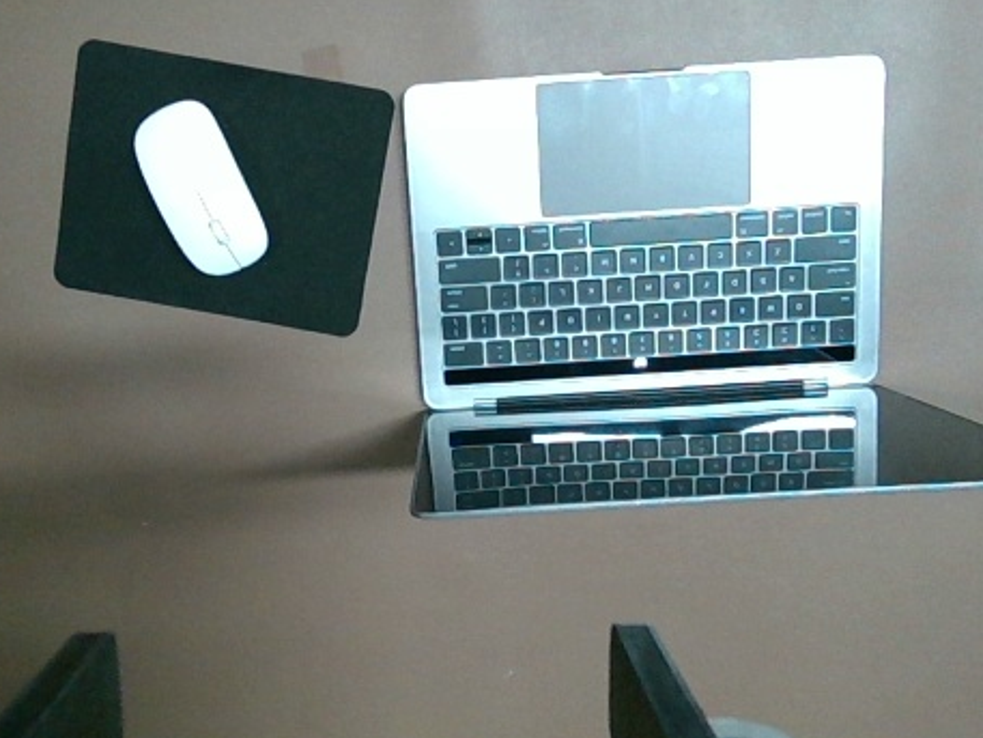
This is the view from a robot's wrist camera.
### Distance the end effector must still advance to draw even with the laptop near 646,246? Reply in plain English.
The fingertips would draw even with the laptop near 646,246 after a forward move of 15.1 in.

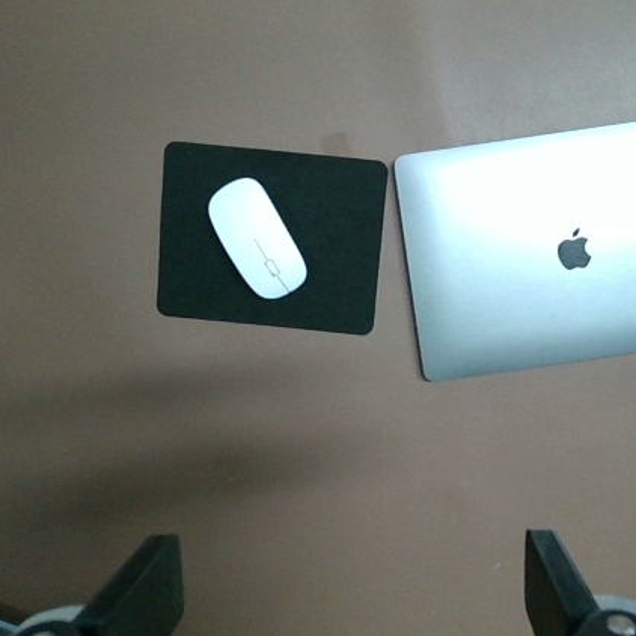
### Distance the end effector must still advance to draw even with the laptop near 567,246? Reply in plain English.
The fingertips would draw even with the laptop near 567,246 after a forward move of 15.1 in.

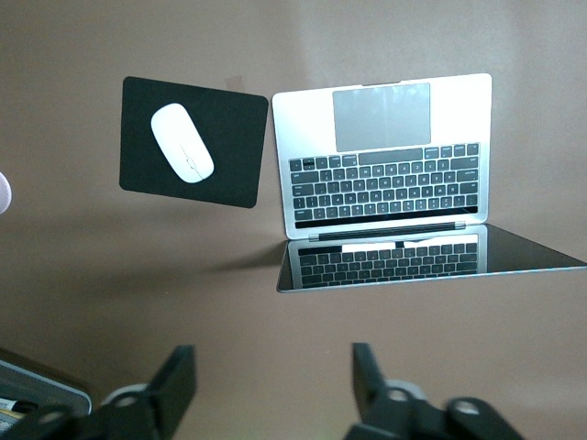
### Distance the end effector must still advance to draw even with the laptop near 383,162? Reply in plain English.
The fingertips would draw even with the laptop near 383,162 after a forward move of 14.1 in.

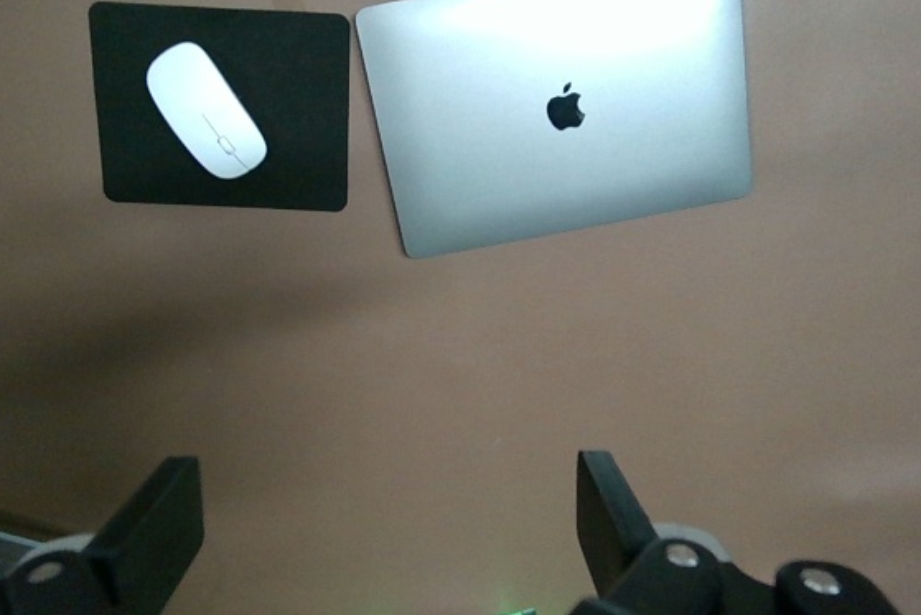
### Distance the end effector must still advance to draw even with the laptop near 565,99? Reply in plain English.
The fingertips would draw even with the laptop near 565,99 after a forward move of 14.6 in.

